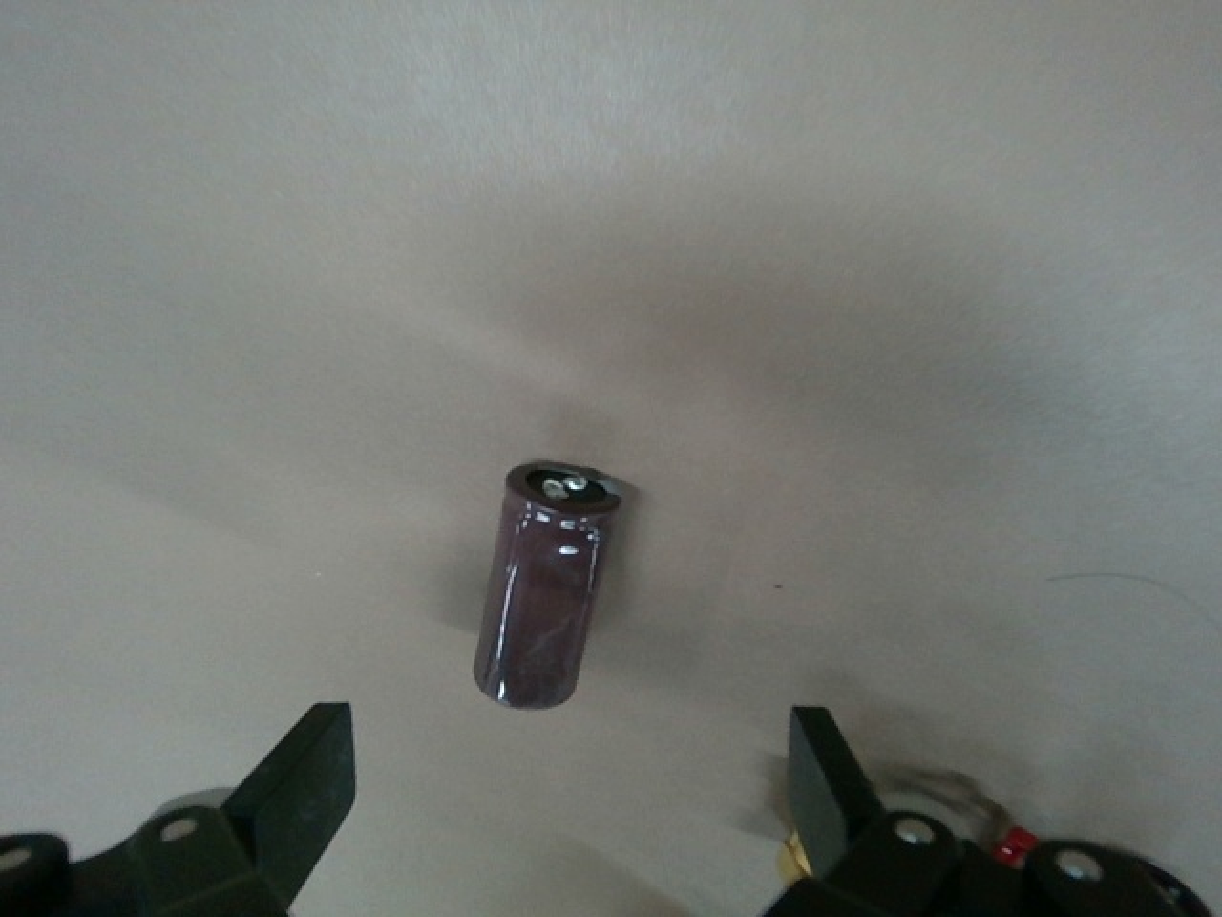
In camera coordinates, the dark brown electrolytic capacitor @ [558, 514] has a depth of 184 millimeters.
The physical width of the dark brown electrolytic capacitor @ [558, 514] comes out to 28 millimeters.
Judging from the image, the dark brown electrolytic capacitor @ [558, 514] is about 66 millimeters long.
